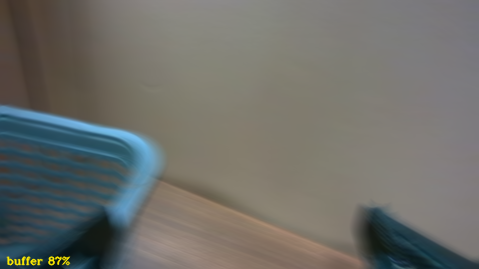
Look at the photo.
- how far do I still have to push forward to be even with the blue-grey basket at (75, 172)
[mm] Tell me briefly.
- Still 215 mm.
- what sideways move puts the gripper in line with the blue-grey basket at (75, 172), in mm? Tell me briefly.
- Looks like 236 mm to the left.
